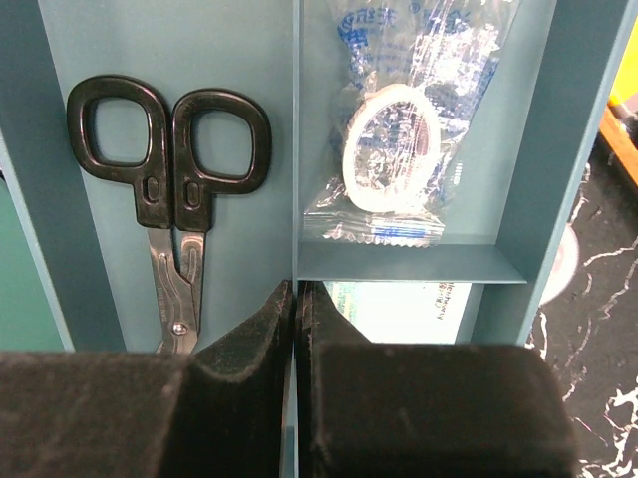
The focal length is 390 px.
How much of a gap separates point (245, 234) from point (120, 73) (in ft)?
0.203

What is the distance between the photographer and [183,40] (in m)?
0.111

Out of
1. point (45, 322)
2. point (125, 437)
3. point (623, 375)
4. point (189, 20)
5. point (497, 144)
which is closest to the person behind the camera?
point (125, 437)

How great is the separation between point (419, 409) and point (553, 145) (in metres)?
0.119

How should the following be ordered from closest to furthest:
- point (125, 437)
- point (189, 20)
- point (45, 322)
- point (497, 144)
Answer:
point (125, 437)
point (189, 20)
point (497, 144)
point (45, 322)

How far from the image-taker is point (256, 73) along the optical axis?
11.7 cm

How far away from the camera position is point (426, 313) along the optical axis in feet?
0.507

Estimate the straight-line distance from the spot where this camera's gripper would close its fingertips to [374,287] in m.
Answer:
0.029

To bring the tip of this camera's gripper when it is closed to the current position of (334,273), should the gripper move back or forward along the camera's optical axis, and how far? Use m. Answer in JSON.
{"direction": "back", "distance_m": 0.020}

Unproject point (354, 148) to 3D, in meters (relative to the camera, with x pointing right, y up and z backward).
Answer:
(0.011, 0.030, -0.124)

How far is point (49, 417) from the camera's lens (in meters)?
0.030

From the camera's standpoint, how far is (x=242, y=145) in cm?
12.8

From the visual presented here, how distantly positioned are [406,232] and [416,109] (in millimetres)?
41

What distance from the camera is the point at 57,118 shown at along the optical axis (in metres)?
0.113

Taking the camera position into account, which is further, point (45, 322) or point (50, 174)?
point (45, 322)

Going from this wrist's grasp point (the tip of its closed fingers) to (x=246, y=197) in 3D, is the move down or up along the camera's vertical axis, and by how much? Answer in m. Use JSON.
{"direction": "up", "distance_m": 0.032}

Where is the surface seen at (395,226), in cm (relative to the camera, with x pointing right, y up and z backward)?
(2.6, 0.6, -13.5)

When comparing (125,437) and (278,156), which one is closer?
(125,437)

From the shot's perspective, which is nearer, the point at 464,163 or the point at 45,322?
the point at 464,163

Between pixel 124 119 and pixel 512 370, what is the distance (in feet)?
0.415

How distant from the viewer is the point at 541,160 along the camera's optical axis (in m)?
0.124

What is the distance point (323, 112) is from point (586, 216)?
22.3 centimetres

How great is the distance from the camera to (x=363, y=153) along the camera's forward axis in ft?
0.408

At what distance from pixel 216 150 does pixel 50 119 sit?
0.047 metres

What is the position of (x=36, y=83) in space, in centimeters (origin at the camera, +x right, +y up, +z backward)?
(-7.7, 4.3, -10.5)

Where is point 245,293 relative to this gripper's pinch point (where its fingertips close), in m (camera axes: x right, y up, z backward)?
(-0.020, -0.003, -0.002)

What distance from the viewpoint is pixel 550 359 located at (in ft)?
0.949
